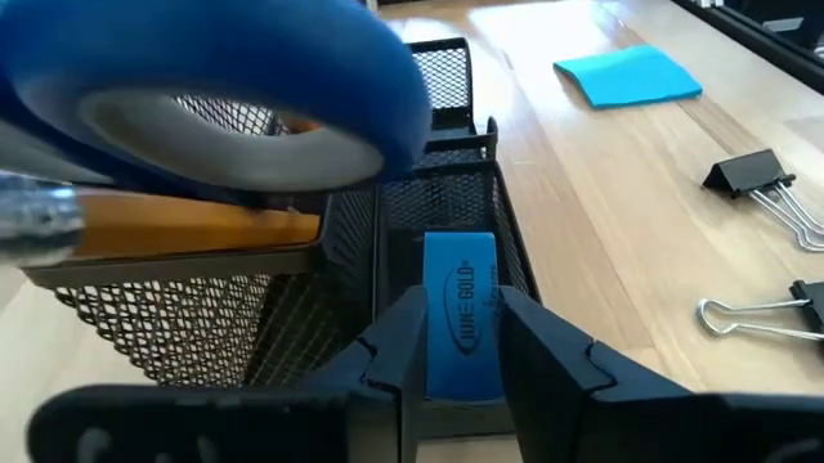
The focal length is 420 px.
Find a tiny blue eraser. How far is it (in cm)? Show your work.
Pixel: (458, 310)
Edge pixels: (459, 232), (465, 400)
Size in pixels = sqrt((465 - 459)**2 + (400 - 232)**2) = 168 px
Actual size ~ 4.3 cm
Distance = focal length * actual size / size in pixels = 420 * 4.3 / 168 = 10.8 cm
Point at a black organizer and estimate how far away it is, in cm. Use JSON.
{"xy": [439, 219], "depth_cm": 18.8}
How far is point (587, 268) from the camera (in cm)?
18.1
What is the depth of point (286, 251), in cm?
7.0
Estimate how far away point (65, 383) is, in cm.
15.9
